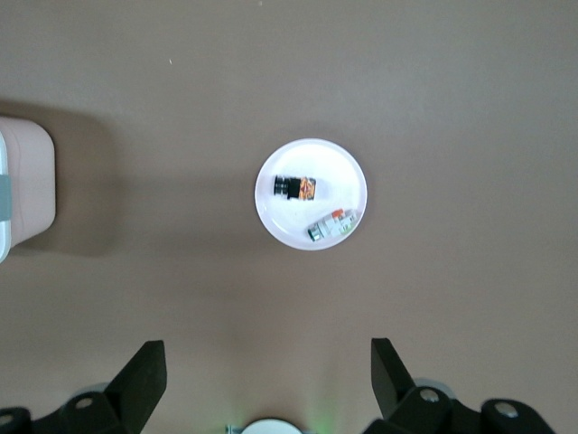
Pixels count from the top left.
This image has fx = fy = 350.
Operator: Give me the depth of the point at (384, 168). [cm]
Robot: 57.5 centimeters
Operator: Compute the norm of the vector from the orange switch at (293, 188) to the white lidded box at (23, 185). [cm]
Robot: 40.8 centimeters
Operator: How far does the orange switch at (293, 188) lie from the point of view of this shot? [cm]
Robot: 56.3 centimeters
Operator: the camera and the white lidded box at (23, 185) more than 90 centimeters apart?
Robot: no
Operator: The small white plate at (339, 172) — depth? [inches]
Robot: 22.7 inches
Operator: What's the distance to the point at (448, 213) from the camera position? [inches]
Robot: 23.1 inches
